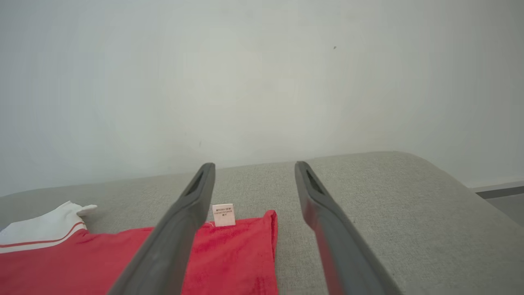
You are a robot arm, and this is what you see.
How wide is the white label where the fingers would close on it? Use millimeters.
roughly 26 mm
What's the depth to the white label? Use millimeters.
I'd say 253 mm.
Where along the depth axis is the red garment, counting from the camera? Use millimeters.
It's roughly 230 mm from the lens.
